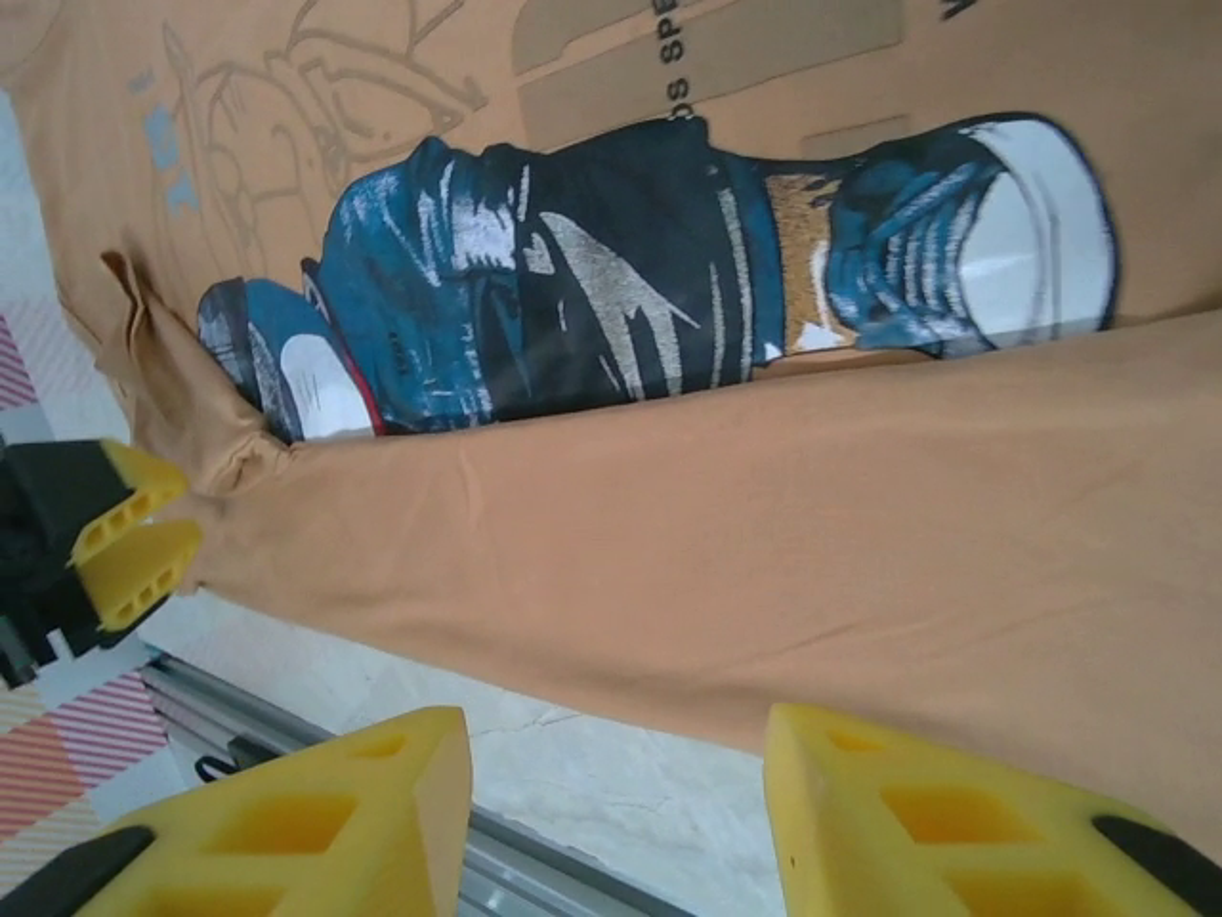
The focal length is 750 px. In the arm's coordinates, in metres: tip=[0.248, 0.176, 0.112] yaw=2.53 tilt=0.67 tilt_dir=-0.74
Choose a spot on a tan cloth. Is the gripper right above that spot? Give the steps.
Tan cloth: at (965, 553)
Going straight down, the gripper lands at: (897, 481)
Gap right in the image ≈ 0.016 m
Gap up in the image ≈ -0.013 m
Image right, in the arm's axes = (cos(yaw), sin(yaw)) = (cos(2.53), sin(2.53)) = (-0.819, 0.574)
Image up, in the arm's axes = (-sin(yaw), cos(yaw)) = (-0.574, -0.819)
Move = gap right × image right + gap up × image up = 0.016 × (-0.819, 0.574) + (-0.013) × (-0.574, -0.819) = (-0.006, 0.020) m
Goal = tip + move = (0.248, 0.176) + (-0.006, 0.020) = (0.242, 0.196) m
Length of the move = √((-0.006)² + 0.020²) = 0.021 m
Lined up (within 0.02 m)? 0.021 ≥ 0.02, so no
